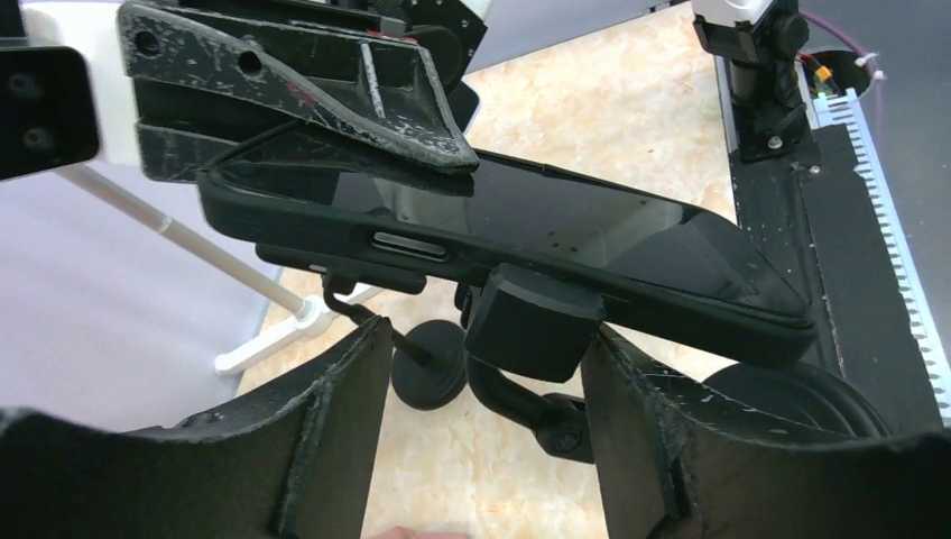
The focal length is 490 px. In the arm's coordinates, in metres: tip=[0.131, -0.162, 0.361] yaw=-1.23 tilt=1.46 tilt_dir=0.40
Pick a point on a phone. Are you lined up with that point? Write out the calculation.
Phone: pixel (305, 191)
Going straight down, the gripper lands at: (483, 332)
Gap right in the picture ≈ -0.008 m
Gap up in the picture ≈ 0.009 m
Picture right, in the arm's axes = (cos(yaw), sin(yaw)) = (cos(-1.23), sin(-1.23)) = (0.334, -0.942)
Picture up, in the arm's axes = (-sin(yaw), cos(yaw)) = (0.942, 0.334)
Move = gap right * picture right + gap up * picture up = -0.008 * (0.334, -0.942) + 0.009 * (0.942, 0.334) = (0.006, 0.011) m
Target = tip + move = (0.131, -0.162) + (0.006, 0.011) = (0.137, -0.151) m
Distance to move = sqrt(0.006^2 + 0.011^2) = 0.013 m
Lined up (within 0.02 m)? 0.013 < 0.02, so yes
